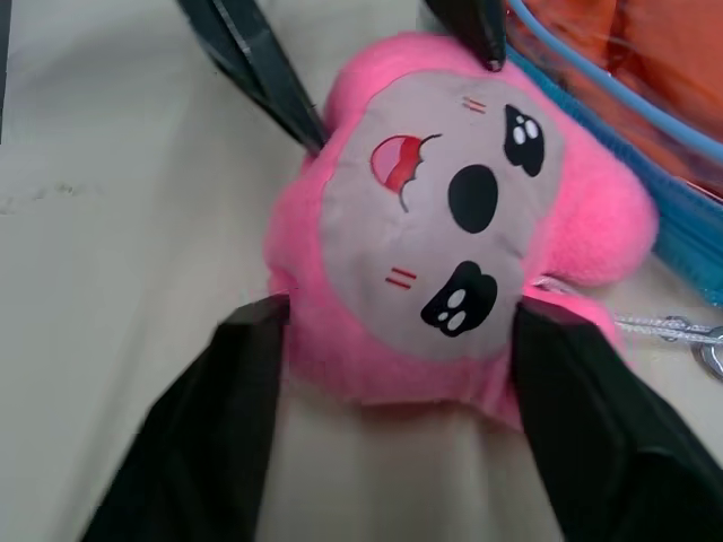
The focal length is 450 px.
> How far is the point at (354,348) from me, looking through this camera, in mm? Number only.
90
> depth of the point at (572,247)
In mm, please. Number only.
107
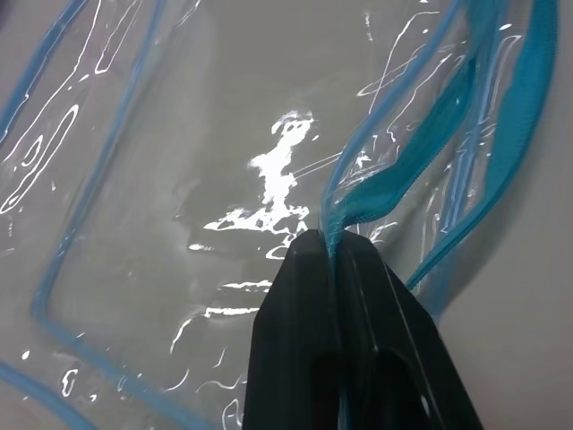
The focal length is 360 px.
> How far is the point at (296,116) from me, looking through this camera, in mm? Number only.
129
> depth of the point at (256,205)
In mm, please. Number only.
126
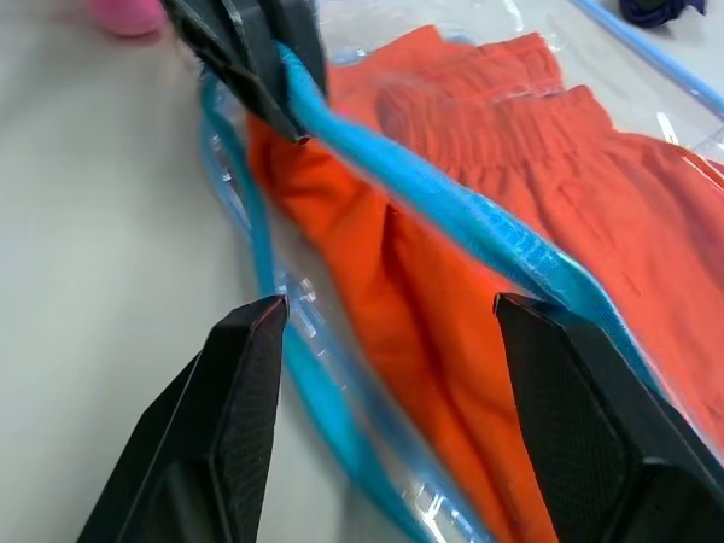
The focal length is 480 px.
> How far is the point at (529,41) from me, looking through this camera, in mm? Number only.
240
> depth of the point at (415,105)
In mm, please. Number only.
194
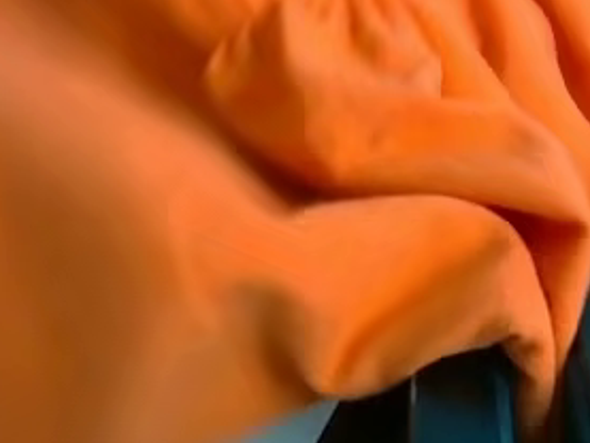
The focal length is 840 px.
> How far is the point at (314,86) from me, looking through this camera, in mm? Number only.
76
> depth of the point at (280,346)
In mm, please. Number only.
68
